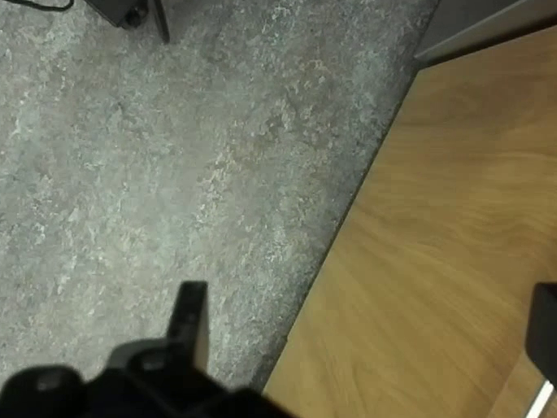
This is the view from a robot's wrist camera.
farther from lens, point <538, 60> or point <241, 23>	point <241, 23>
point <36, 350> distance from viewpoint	100.7cm
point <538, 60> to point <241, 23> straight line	55.9cm
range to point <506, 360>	37.1cm
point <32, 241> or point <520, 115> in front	point <520, 115>
